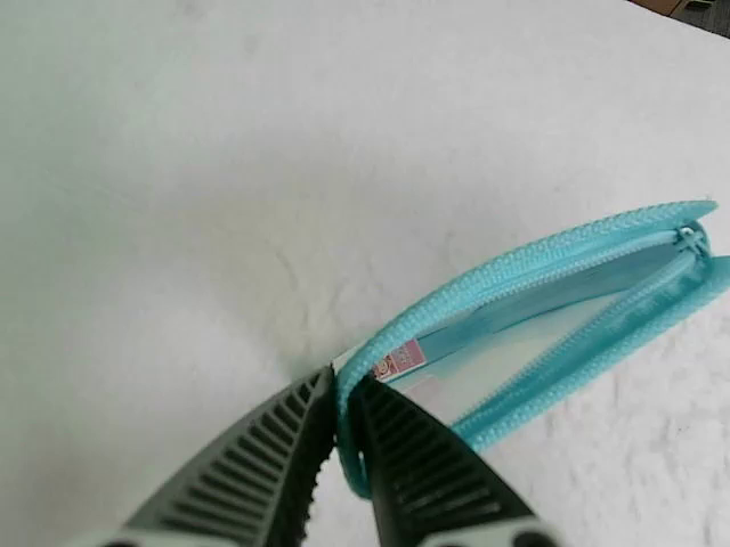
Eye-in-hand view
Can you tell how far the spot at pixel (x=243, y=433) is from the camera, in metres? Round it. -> The depth is 0.11 m.
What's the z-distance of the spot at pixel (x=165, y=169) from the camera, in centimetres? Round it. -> About 34 cm from the camera.
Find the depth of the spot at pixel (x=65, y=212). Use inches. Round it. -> I'd estimate 13 in.
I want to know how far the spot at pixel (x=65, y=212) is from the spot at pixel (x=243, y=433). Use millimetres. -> Looks like 278 mm.
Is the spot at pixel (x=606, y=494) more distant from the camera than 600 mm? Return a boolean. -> false
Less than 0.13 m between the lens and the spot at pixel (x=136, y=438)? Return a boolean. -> false
